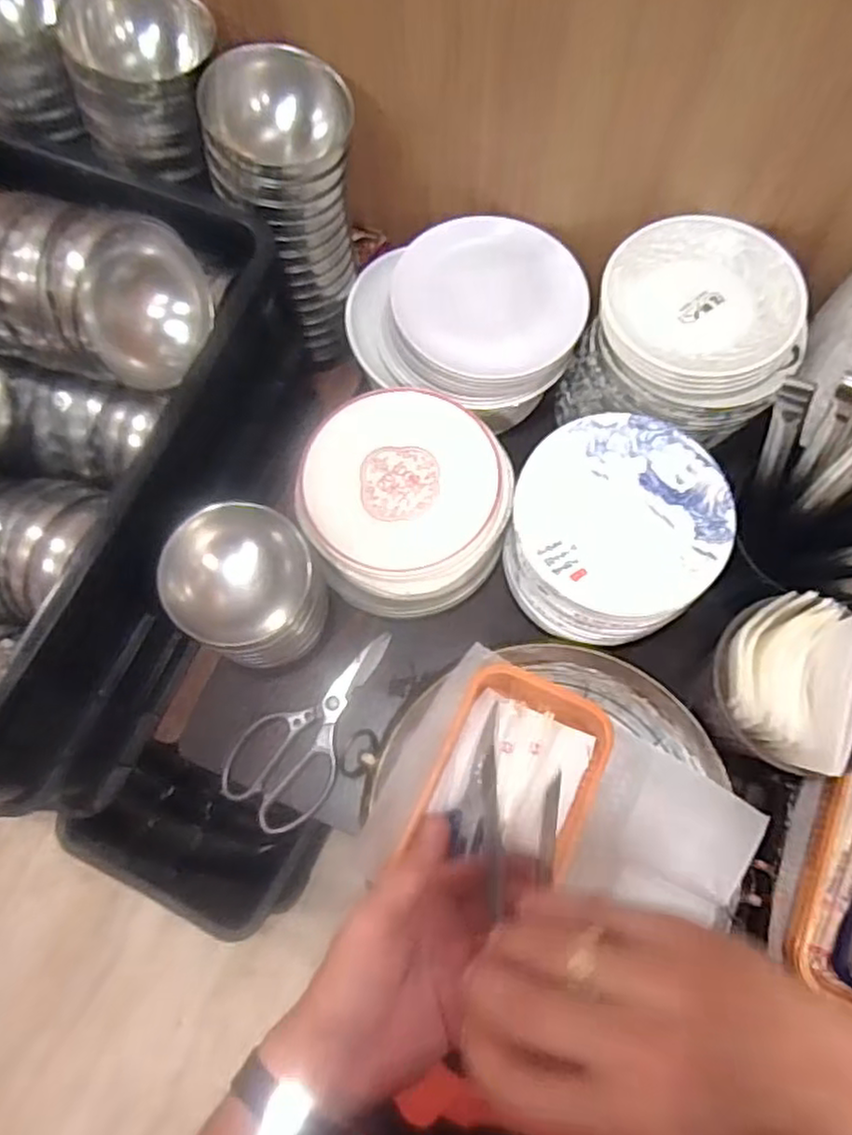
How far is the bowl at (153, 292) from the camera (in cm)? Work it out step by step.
Opposite edges: (143, 215), (143, 392)
True size ≈ 12.8 cm
Size in the image = 392 - 215 = 177 px
Focal length ≈ 700 px
Depth = focal length * true size / size in the image = 700 * 12.8 / 177 = 50.6 cm
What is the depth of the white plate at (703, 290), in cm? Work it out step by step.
Opposite edges: (600, 303), (808, 303)
True size ≈ 17.8 cm
Size in the image = 808 - 600 = 208 px
Depth = focal length * true size / size in the image = 700 * 17.8 / 208 = 59.9 cm
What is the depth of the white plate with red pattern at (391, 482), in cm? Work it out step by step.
Opposite edges: (298, 482), (511, 482)
True size ≈ 19.3 cm
Size in the image = 511 - 298 = 213 px
Depth = focal length * true size / size in the image = 700 * 19.3 / 213 = 63.4 cm
